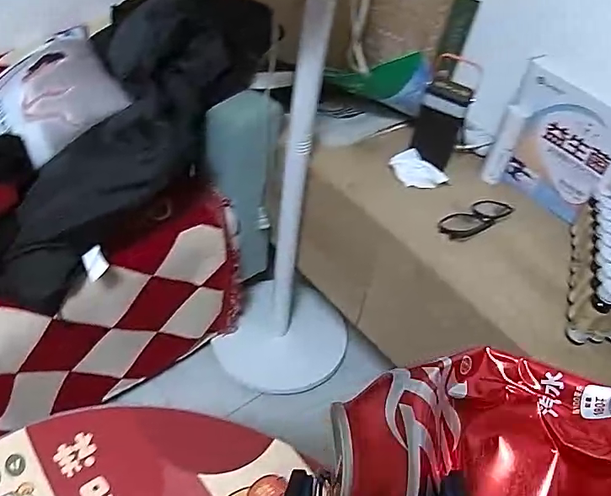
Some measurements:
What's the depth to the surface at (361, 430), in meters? Depth: 0.111 meters.
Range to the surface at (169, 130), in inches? It's roughly 28.5 inches from the lens.
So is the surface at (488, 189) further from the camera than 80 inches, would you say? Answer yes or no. no
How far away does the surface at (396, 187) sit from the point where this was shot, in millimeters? Looks like 833 millimeters.
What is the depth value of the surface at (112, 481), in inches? 17.4 inches from the camera.
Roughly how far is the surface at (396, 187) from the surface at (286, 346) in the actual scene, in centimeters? Straight line: 44.2 centimeters.
